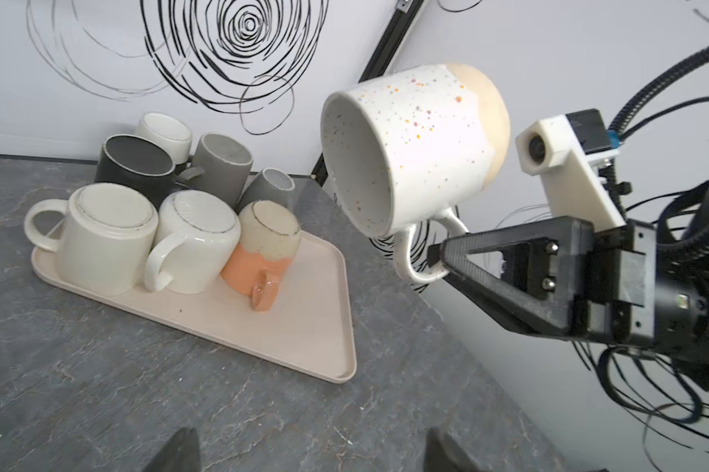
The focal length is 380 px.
In the displayed image, does the tray located at column 301, row 336 lie down or up relative to the speckled mug located at column 419, row 128? -> Down
Which way along the image's horizontal axis does the black mug located at column 136, row 163 need to go to meet the tray located at column 301, row 336? Reply with left or right. -> Right
Should the gripper move right or left so that it ends up closer to the speckled mug located at column 419, row 128? -> Right
Judging by depth from the camera, is the speckled mug located at column 419, row 128 farther or closer than the black mug located at column 136, row 163? -> Closer
